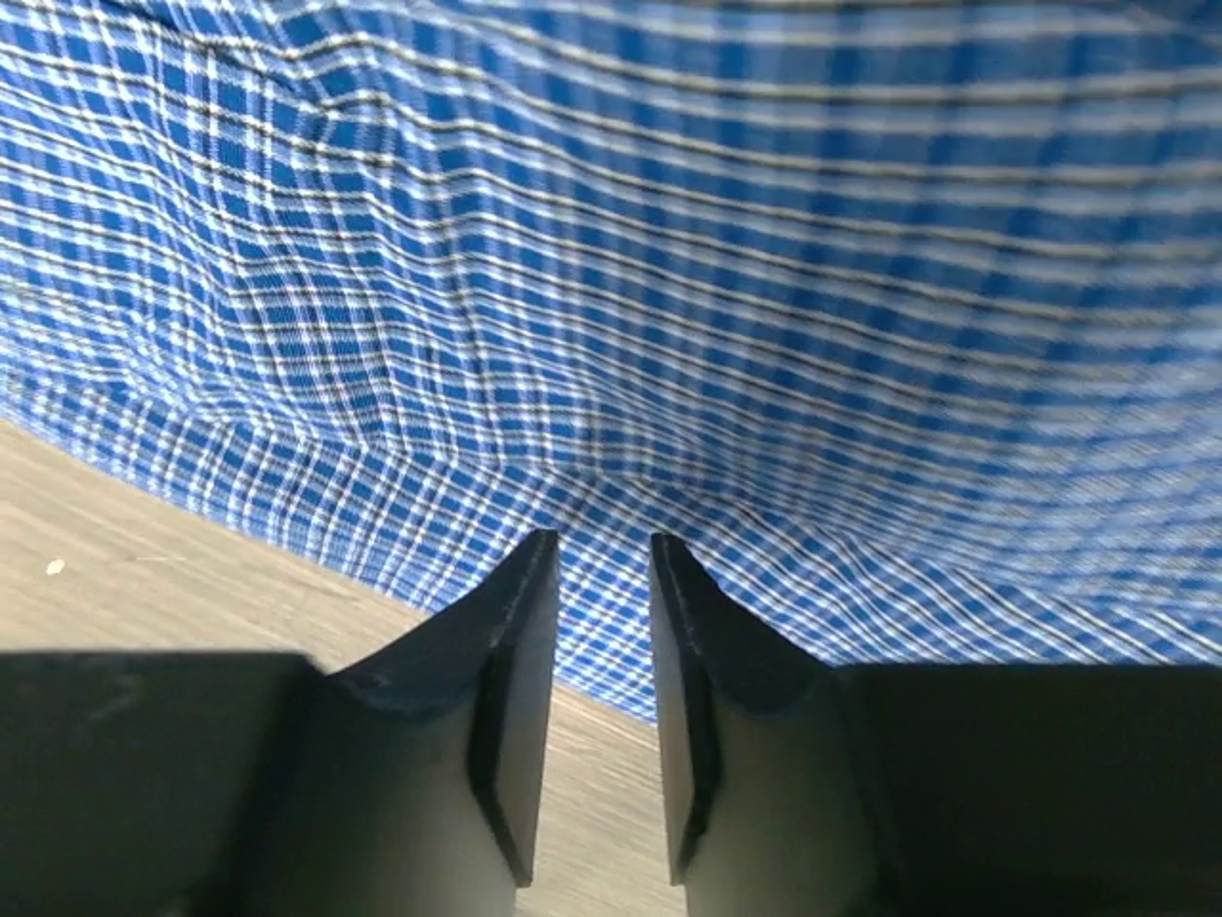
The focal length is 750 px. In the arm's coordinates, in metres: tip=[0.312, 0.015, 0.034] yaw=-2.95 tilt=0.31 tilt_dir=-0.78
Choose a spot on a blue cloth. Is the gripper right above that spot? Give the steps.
Blue cloth: at (669, 249)
Going straight down, the gripper lands at: (614, 499)
Gap right in the image: about 0.009 m
Gap up in the image: about 0.056 m
Image right, in the arm's axes = (cos(yaw), sin(yaw)) = (cos(-2.95), sin(-2.95)) = (-0.982, -0.190)
Image up, in the arm's axes = (-sin(yaw), cos(yaw)) = (0.190, -0.982)
Move = gap right * image right + gap up * image up = 0.009 * (-0.982, -0.190) + 0.056 * (0.190, -0.982) = (0.002, -0.057) m
Target = tip + move = (0.312, 0.015) + (0.002, -0.057) = (0.314, -0.042) m
Distance to move = sqrt(0.002^2 + (-0.057)^2) = 0.057 m
Lined up (within 0.02 m)? 0.057 >= 0.02, so no
